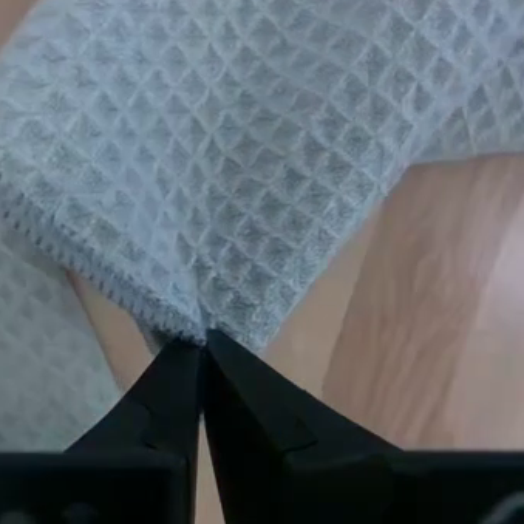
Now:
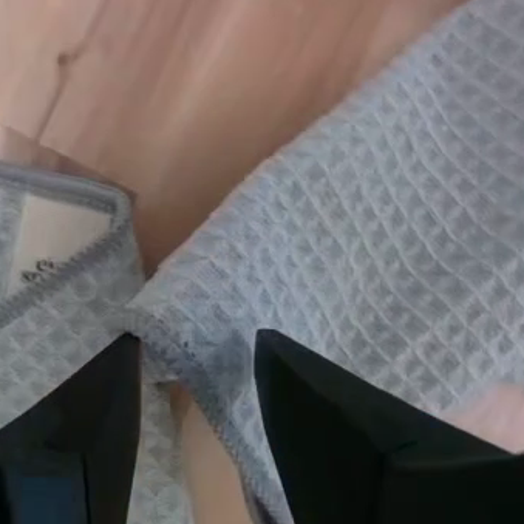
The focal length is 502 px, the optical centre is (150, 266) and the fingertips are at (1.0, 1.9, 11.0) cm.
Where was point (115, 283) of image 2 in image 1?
out of view
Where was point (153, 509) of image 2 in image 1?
[55, 353]
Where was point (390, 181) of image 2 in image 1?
out of view
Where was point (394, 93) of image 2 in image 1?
out of view
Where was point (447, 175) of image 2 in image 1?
out of view
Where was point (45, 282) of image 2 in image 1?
out of view
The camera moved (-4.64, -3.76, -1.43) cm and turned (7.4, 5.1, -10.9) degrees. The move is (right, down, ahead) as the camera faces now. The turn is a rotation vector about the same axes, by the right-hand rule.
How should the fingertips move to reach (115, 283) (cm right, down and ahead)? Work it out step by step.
Match in image 1: out of view, so can't triangulate
Estimated depth ≈ 13.7 cm
Right of the camera = (x − centre x) × depth / focal length = (115 − 150) × 13.7 / 502 = -1.0 cm
Down from the camera = (y − centre y) × depth / focal length = (283 − 266) × 13.7 / 502 = 0.5 cm
Offset = (right, down, depth) − fingertips = (-1.0, 0.5, 13.7) − (1.0, 1.9, 11.0) = (-2.0, -1.4, 2.7) cm
Is that point where the fingertips would close? no
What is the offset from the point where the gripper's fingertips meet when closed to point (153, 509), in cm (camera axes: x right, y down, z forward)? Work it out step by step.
Match in image 1: (55, 353)
Lens distortion: small
With the camera's turn undone = (55, 353) rotated by (-7.4, -5.1, 10.9) degrees = (-18, 399)
Shift in x = -18 − 153 = -171 px
Pixels from centre = -18 − 150 = -168 px
Depth = (focal length × move right − pixels from centre × move ahead) / shift = (502 × (-4.64) − (-168) × (-1.43)) / (-171) = (-2329.28 − 240.24) / (-171) = -2569.52 / (-171) = 15.0 cm
Right of the camera = (x − centre x) × depth / focal length = (153 − 150) × 15.0 / 502 = 0.1 cm
Down from the camera = (y − centre y) × depth / focal length = (509 − 266) × 15.0 / 502 = 7.3 cm
Offset = (right, down, depth) − fingertips = (0.1, 7.3, 15.0) − (1.0, 1.9, 11.0) = (-0.9, 5.4, 4.0) cm
Is that point where the fingertips would close? no
